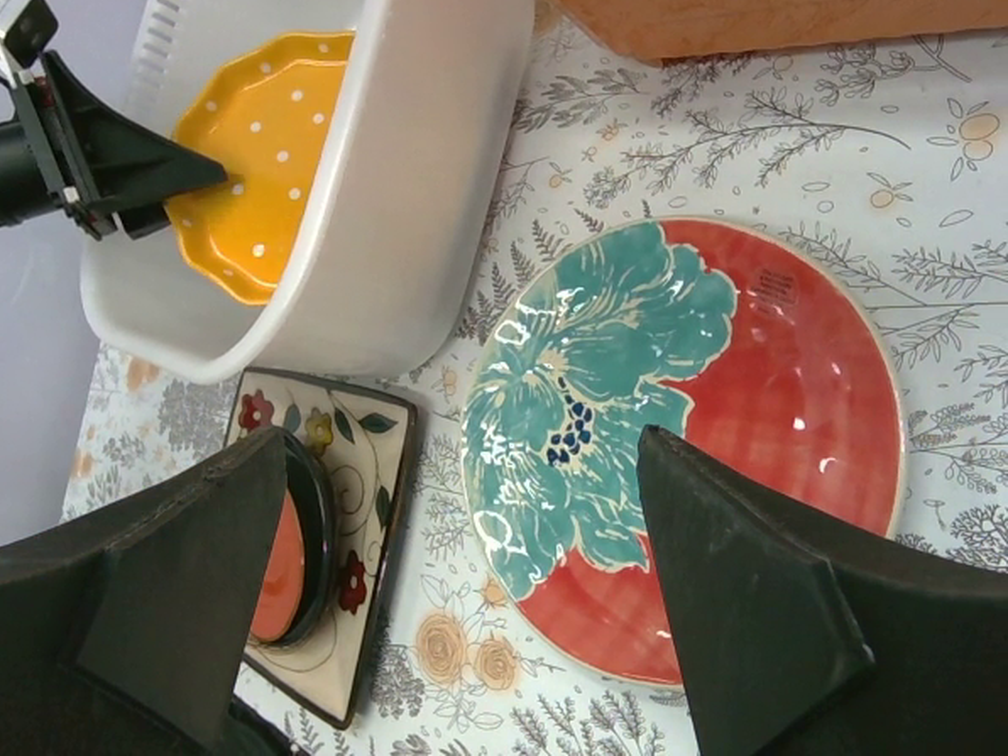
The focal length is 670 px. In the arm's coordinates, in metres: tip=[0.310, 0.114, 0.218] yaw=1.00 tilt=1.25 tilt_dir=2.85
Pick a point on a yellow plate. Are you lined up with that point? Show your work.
Yellow plate: pixel (261, 114)
Going straight down, the gripper lands at: (750, 494)
Gap right in the picture ≈ -0.269 m
Gap up in the picture ≈ 0.268 m
Picture right, in the arm's axes = (cos(yaw), sin(yaw)) = (cos(1.00), sin(1.00)) = (0.540, 0.841)
Picture up, in the arm's axes = (-sin(yaw), cos(yaw)) = (-0.841, 0.540)
Move = gap right · picture right + gap up · picture up = -0.269 · (0.540, 0.841) + 0.268 · (-0.841, 0.540) = (-0.371, -0.082) m
Goal = tip + move = (0.310, 0.114) + (-0.371, -0.082) = (-0.061, 0.032) m
Distance to move = √((-0.371)² + (-0.082)²) = 0.380 m
Lined up (within 0.02 m)? 0.380 ≥ 0.02, so no
